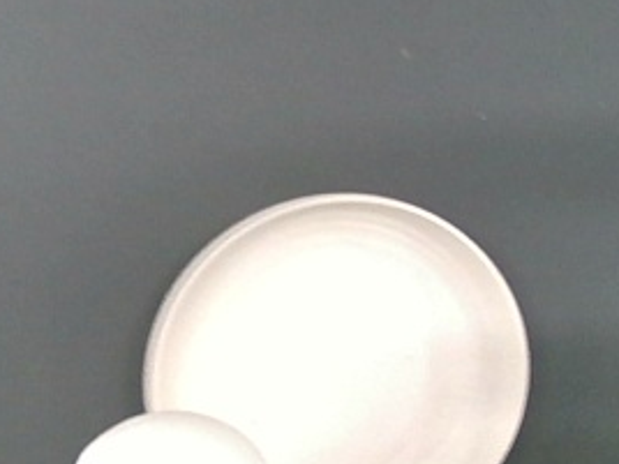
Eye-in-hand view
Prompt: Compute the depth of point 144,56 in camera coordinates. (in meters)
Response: Approximately 0.446 m.

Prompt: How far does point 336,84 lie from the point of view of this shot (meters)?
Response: Point 336,84 sits about 0.463 m away.

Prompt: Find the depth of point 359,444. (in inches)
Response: The depth is 19.5 in.

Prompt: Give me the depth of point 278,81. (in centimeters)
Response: That's 45.9 cm.

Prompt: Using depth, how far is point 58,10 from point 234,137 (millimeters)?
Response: ~107 mm

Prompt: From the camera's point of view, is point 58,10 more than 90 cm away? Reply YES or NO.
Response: NO

